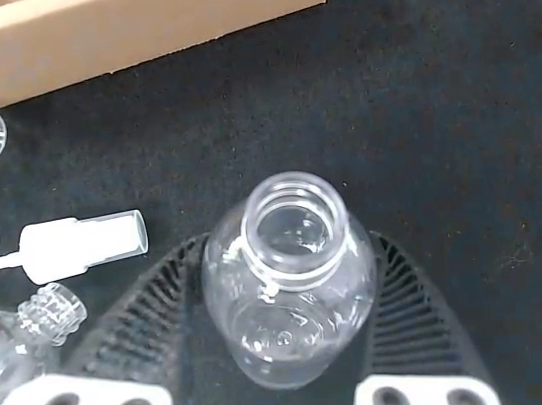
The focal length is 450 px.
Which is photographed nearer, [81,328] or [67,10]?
[67,10]

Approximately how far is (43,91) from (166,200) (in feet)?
0.23

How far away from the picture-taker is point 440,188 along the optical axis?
0.645ft

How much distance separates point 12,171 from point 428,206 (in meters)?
0.18

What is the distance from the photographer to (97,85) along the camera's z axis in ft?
0.65

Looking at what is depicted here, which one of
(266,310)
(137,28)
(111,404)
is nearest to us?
(111,404)

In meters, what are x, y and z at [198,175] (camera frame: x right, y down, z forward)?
(-0.031, -0.012, 0.195)

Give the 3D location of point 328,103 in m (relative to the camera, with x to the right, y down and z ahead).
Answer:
(0.026, -0.044, 0.200)

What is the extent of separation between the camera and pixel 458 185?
19.7cm

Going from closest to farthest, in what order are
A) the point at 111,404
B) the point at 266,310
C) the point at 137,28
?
the point at 111,404
the point at 266,310
the point at 137,28

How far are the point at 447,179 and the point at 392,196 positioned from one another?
1.02 inches

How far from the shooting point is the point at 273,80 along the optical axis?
0.20 m

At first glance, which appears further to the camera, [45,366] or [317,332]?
[45,366]

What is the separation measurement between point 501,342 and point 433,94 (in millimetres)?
112

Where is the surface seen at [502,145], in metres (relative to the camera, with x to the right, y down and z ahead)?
(0.104, -0.026, 0.199)

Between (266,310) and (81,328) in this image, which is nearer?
(266,310)

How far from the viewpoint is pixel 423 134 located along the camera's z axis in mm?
199

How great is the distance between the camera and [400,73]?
7.94 inches

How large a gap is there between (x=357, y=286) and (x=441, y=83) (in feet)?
0.42

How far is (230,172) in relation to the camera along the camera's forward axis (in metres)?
0.20

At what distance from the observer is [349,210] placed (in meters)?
0.20

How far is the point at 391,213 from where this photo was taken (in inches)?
7.69

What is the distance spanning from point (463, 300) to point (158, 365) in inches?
5.76
